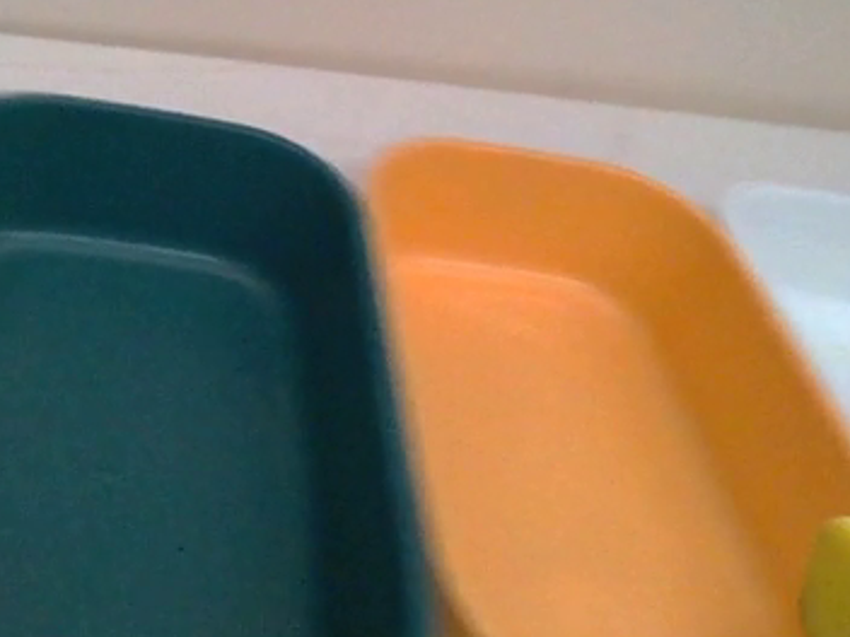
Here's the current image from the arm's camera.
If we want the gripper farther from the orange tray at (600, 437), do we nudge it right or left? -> Left.
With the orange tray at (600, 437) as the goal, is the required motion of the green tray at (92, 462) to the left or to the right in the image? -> Right.
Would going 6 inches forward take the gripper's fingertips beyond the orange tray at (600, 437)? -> No.
